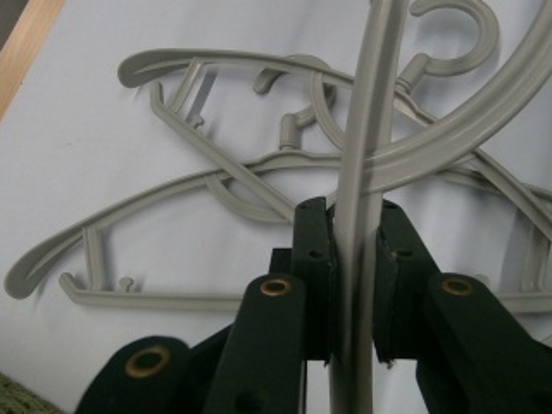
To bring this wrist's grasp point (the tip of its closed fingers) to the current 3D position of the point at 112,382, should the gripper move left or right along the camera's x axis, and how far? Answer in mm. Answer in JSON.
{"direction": "left", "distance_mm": 42}

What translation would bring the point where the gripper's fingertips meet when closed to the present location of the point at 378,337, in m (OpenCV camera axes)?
(0.004, 0.022, -0.030)

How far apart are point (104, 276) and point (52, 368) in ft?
0.24

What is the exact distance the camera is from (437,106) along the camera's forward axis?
0.787 feet

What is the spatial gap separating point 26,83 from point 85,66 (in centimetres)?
6.9

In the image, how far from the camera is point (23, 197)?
1.122ft

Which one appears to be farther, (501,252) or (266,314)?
(501,252)

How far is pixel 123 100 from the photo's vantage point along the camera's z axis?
33.7 centimetres

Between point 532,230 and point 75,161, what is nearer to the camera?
point 532,230

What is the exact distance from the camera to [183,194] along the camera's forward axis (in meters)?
0.29

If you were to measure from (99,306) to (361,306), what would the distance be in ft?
0.82

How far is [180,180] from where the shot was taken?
0.917 ft

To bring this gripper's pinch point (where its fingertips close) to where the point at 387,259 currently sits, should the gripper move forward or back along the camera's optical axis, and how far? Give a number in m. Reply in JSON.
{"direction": "back", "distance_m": 0.032}

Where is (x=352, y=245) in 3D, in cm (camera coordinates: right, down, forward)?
(1.8, 0.9, 8.8)

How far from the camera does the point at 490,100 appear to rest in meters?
0.08

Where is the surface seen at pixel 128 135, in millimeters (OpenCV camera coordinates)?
(-122, -60, 323)

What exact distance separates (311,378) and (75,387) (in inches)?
6.69

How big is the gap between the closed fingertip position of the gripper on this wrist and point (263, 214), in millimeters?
140

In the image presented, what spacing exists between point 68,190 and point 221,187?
0.485 feet

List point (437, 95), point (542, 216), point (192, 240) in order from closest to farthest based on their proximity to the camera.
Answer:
point (542, 216) < point (437, 95) < point (192, 240)

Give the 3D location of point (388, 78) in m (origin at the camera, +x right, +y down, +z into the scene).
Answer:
(0.027, -0.031, 0.088)

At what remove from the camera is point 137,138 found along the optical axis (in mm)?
319

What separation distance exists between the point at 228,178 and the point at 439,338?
0.22 m

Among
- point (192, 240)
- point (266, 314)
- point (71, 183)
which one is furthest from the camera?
point (71, 183)

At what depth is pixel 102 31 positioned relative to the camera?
1.228 ft

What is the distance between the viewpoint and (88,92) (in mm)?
355

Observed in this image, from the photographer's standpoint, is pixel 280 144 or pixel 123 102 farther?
pixel 123 102
